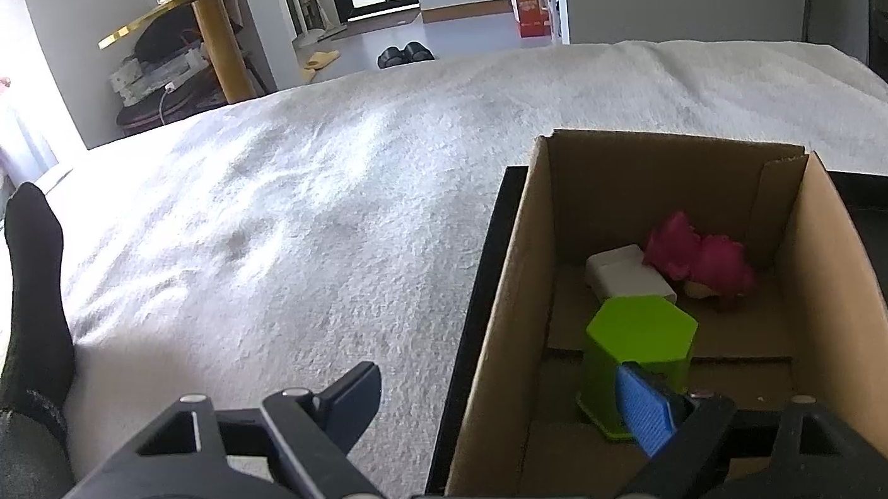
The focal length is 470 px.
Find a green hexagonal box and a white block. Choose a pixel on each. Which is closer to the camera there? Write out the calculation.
Green hexagonal box: at (637, 344), depth ~ 16.9 cm
White block: at (621, 269), depth ~ 24.0 cm
Depths: 16.9 < 24.0
Closer to the camera: green hexagonal box
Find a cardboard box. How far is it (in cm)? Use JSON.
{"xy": [827, 278], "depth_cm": 17.2}
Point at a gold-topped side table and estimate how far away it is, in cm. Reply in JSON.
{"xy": [209, 2], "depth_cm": 74.2}
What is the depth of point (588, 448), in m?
0.191
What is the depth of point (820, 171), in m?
0.182
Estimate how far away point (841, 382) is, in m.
0.147
